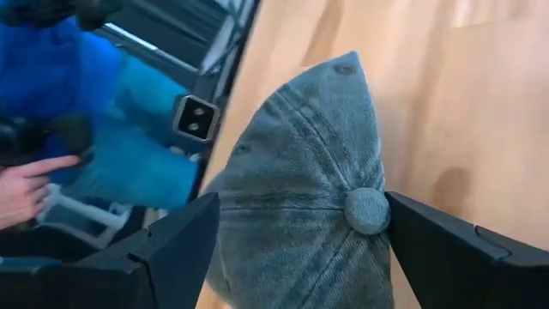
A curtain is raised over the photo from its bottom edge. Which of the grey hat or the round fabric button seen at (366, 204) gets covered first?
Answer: The grey hat.
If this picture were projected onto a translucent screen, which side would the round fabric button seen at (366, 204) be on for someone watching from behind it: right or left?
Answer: Left.
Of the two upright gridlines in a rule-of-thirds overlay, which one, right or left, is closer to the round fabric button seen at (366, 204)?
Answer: Right.
